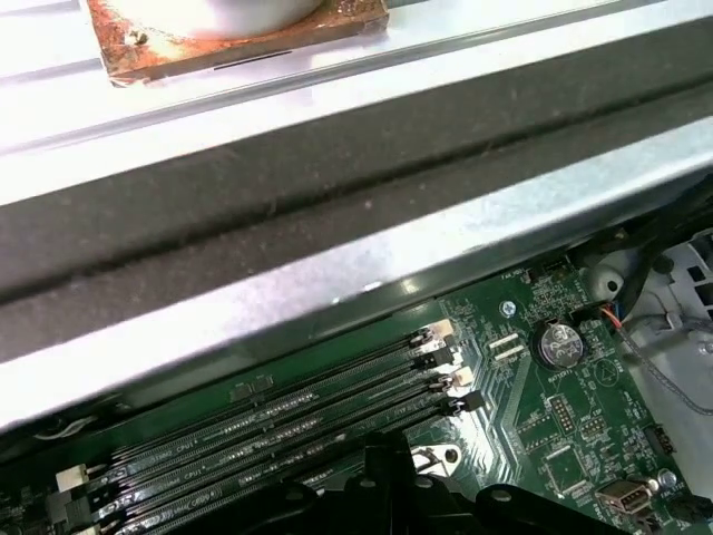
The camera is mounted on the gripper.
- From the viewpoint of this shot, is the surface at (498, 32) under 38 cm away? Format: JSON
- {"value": true}
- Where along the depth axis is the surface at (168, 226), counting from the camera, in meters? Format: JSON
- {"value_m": 0.039}
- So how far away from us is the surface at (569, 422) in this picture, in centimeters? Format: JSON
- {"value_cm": 19.5}
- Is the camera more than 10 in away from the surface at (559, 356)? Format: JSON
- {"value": false}
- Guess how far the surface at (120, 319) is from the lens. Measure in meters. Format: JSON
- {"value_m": 0.038}
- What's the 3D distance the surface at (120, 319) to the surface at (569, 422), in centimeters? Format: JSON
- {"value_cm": 20.5}
